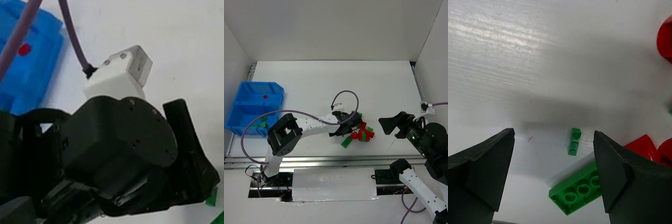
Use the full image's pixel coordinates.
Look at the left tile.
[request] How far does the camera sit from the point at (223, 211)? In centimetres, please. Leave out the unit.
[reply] 46.1
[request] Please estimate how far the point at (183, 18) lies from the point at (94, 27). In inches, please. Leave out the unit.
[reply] 7.6
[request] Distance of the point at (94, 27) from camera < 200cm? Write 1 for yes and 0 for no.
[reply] 1
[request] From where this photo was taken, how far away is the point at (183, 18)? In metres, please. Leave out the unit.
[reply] 0.633
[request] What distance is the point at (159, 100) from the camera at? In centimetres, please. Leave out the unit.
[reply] 59.7
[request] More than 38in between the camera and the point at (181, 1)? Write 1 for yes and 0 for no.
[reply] 0
